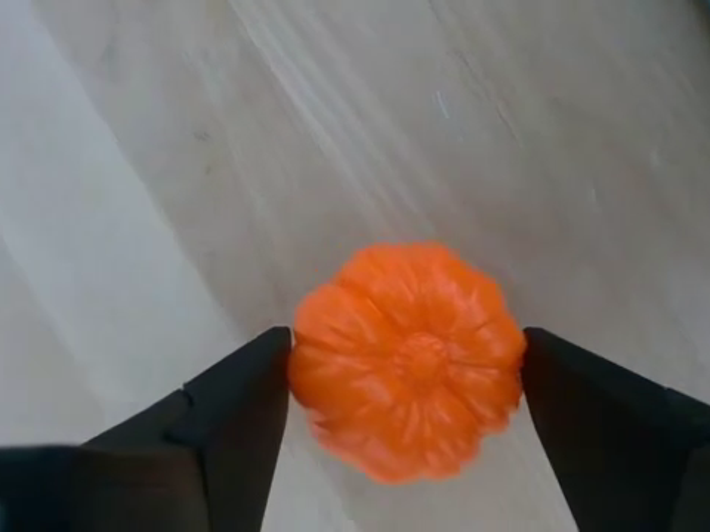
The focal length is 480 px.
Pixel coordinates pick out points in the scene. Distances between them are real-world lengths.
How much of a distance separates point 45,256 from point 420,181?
0.11 metres

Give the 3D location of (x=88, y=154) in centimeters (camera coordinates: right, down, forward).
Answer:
(-7.7, -3.2, 14.1)

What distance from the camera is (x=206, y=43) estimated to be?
5.37 inches

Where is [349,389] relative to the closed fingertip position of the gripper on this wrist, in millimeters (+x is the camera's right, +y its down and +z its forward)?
(-14, 4, -16)

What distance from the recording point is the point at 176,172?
13.9 centimetres

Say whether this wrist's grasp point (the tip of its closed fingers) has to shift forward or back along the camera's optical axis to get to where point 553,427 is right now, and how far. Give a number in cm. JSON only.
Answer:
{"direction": "back", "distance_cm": 1.9}

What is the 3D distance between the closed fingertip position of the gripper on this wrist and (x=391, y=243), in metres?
0.04

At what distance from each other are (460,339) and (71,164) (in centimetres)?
12.2

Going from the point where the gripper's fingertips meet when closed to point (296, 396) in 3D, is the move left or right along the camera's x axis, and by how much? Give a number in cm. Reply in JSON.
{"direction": "left", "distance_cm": 2.5}

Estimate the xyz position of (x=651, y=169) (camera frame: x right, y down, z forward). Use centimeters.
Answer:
(8.0, -2.6, 12.7)

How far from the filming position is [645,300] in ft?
0.42

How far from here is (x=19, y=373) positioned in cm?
14.5

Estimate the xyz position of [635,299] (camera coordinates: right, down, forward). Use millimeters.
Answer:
(77, 9, 128)

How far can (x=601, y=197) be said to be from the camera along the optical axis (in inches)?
5.04

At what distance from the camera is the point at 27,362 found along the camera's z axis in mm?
145

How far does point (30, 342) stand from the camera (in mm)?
145

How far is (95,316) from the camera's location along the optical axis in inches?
5.61

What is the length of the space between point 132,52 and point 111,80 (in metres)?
0.01

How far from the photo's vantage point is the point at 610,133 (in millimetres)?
127

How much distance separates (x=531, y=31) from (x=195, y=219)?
0.11m

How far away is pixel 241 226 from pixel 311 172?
25 millimetres

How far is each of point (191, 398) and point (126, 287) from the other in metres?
0.08
